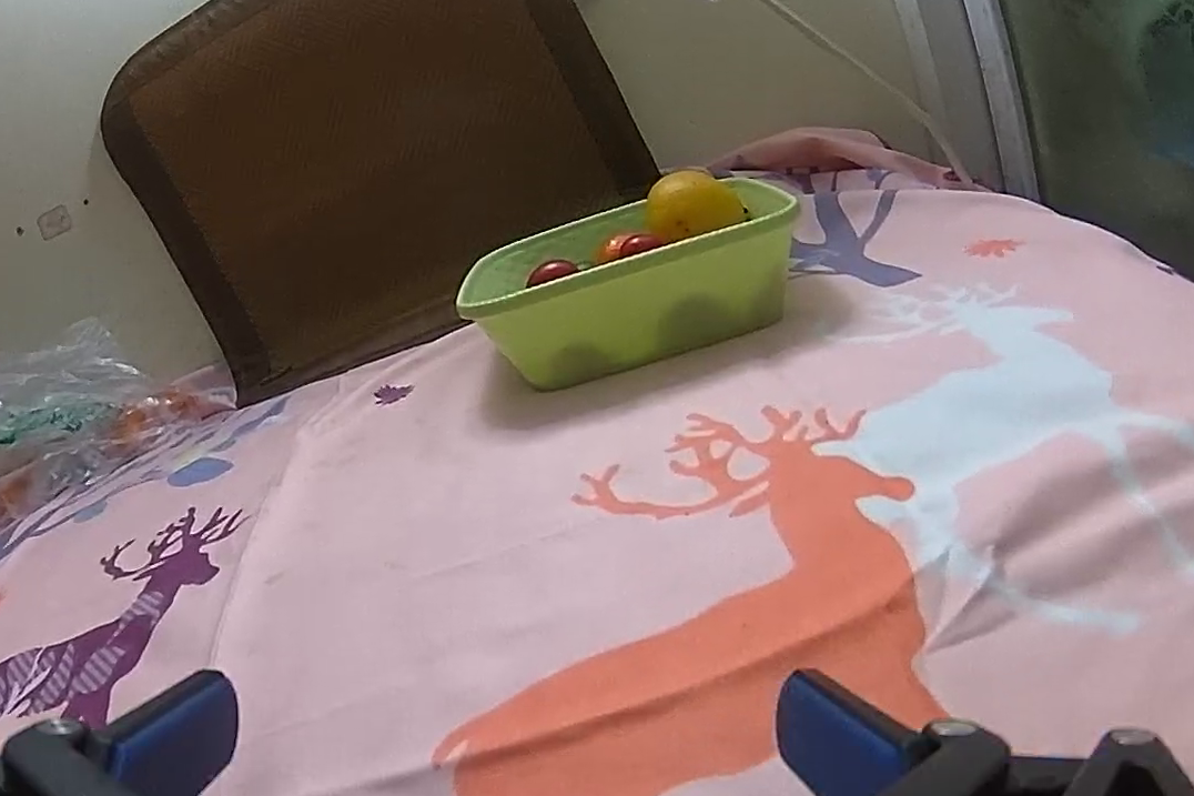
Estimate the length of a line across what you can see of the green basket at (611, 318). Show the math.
Physical span: about 14.7 cm
Edges: (485, 331), (791, 236)
Apparent span = sqrt((791 - 485)^2 + (331 - 236)^2) = 320 px
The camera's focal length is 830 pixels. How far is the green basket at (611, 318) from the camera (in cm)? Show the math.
Depth = focal length * physical span / apparent span = 830 * 14.7 / 320 = 38.1 cm
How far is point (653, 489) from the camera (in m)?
0.286
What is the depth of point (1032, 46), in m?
0.466
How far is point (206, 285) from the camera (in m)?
0.654
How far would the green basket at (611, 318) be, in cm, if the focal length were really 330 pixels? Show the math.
Depth = focal length * physical span / apparent span = 330 * 14.7 / 320 = 15.2 cm
